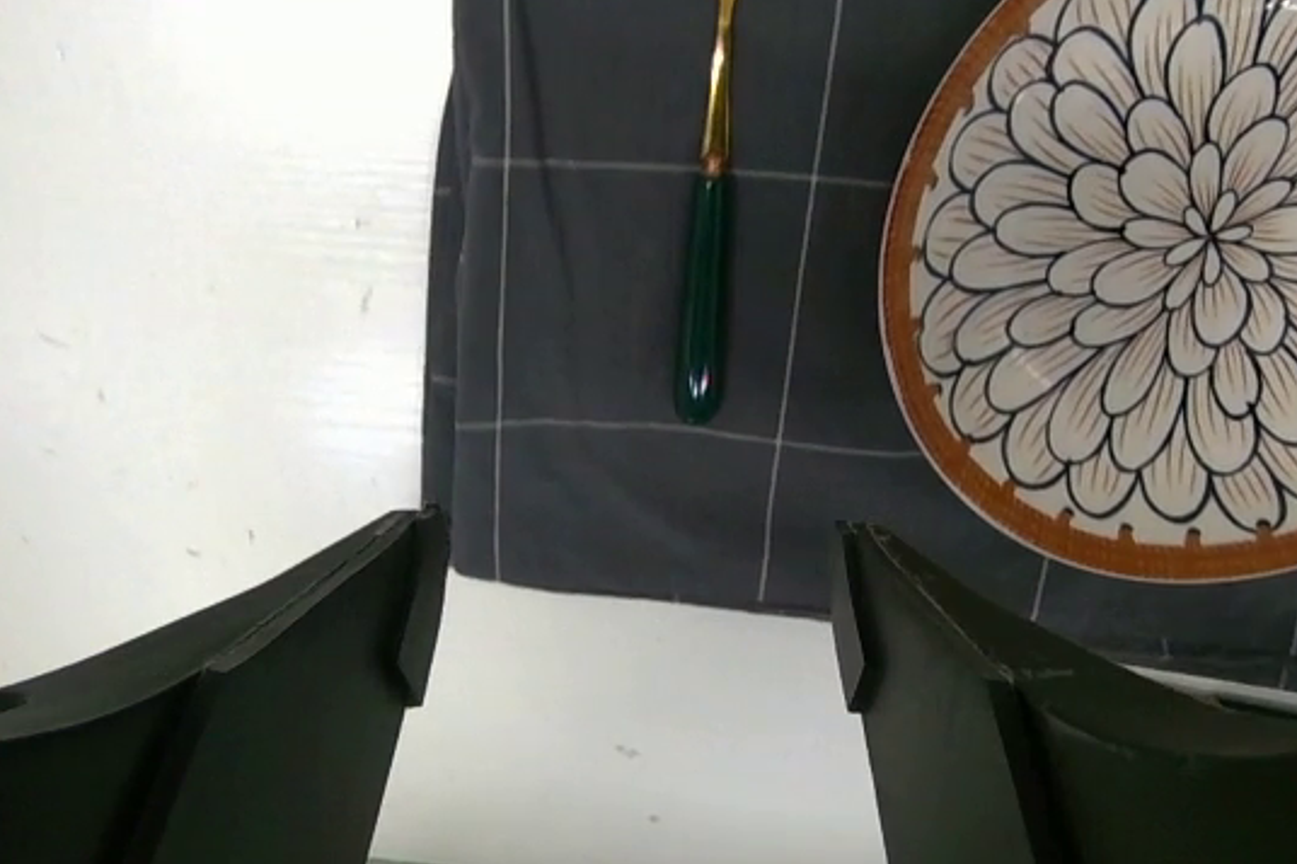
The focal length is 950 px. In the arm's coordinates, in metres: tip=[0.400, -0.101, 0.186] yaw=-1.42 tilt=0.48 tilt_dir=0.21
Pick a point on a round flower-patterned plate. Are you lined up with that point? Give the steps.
Round flower-patterned plate: pixel (1162, 265)
Going straight down, the gripper lands at: (672, 279)
Error right in the picture ≈ 0.149 m
Error up in the picture ≈ 0.009 m
Picture right, in the arm's axes = (cos(yaw), sin(yaw)) = (cos(-1.42), sin(-1.42)) = (0.150, -0.989)
Picture up, in the arm's axes = (-sin(yaw), cos(yaw)) = (0.989, 0.150)
Move = error right × picture right + error up × picture up = 0.149 × (0.150, -0.989) + 0.009 × (0.989, 0.150) = (0.031, -0.146) m
Goal = tip + move = (0.400, -0.101) + (0.031, -0.146) = (0.431, -0.247) m
Distance to move = √(0.031² + (-0.146)²) = 0.149 m
Lined up (within 0.02 m)? 0.149 ≥ 0.02, so no
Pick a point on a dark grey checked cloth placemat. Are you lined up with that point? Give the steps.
Dark grey checked cloth placemat: pixel (577, 485)
Going straight down, the gripper lands at: (672, 279)
Error right in the picture ≈ -0.033 m
Error up in the picture ≈ -0.074 m
Picture right, in the arm's axes = (cos(yaw), sin(yaw)) = (cos(-1.42), sin(-1.42)) = (0.150, -0.989)
Picture up, in the arm's axes = (-sin(yaw), cos(yaw)) = (0.989, 0.150)
Move = error right × picture right + error up × picture up = -0.033 × (0.150, -0.989) + (-0.074) × (0.989, 0.150) = (-0.078, 0.022) m
Goal = tip + move = (0.400, -0.101) + (-0.078, 0.022) = (0.322, -0.079) m
Distance to move = √((-0.078)² + 0.022²) = 0.081 m
Lined up (within 0.02 m)? 0.081 ≥ 0.02, so no
